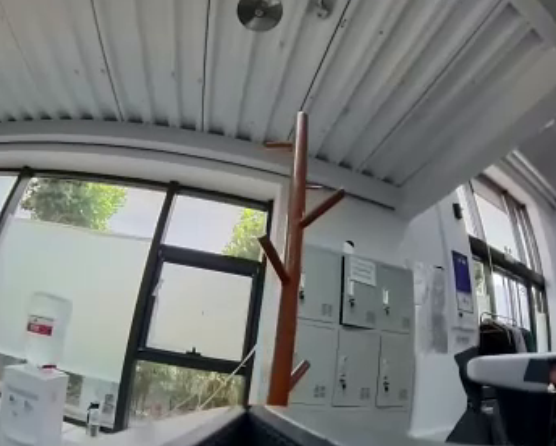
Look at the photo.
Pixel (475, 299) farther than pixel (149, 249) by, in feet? 1.8
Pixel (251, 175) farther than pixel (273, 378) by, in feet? 6.2
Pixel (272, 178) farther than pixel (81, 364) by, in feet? 3.1
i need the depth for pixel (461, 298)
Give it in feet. 7.7
